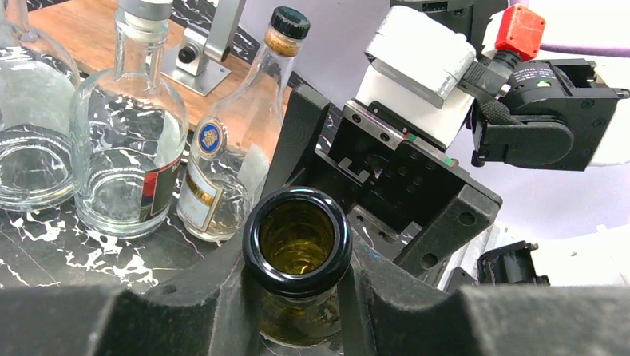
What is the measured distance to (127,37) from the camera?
226mm

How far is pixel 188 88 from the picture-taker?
0.525 metres

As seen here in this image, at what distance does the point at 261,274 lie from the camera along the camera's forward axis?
0.314ft

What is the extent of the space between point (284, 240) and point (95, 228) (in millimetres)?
297

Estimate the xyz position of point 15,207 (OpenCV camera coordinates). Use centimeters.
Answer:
(-28.4, 2.8, 31.5)

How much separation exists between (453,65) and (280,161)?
11.0 cm

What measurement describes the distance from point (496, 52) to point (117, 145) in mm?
263

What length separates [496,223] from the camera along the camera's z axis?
2.201ft

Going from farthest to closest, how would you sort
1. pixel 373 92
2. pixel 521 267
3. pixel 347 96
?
pixel 347 96, pixel 521 267, pixel 373 92

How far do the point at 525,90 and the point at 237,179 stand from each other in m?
0.236

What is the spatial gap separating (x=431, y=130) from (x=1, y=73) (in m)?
0.298

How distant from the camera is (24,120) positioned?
0.867ft

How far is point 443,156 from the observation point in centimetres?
18.7

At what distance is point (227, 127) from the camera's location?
0.966ft

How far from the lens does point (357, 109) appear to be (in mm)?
200

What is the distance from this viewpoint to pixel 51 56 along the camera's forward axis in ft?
0.870

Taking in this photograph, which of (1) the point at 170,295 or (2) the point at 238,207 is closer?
(1) the point at 170,295

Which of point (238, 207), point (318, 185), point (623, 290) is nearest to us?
point (623, 290)

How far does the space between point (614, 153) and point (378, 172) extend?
16.3 cm

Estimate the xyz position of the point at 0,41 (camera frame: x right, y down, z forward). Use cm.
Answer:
(-21.9, -9.5, 23.4)

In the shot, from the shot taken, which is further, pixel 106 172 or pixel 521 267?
pixel 521 267

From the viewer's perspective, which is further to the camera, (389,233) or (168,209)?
(168,209)

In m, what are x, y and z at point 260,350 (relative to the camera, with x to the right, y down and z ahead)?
(-0.054, 0.171, 0.337)
